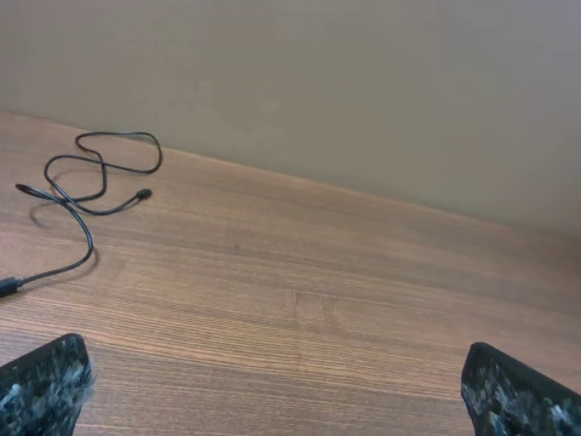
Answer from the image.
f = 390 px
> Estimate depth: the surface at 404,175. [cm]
about 66.7 cm
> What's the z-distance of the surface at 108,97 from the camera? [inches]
about 22.7 in
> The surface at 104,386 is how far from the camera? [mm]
about 257 mm
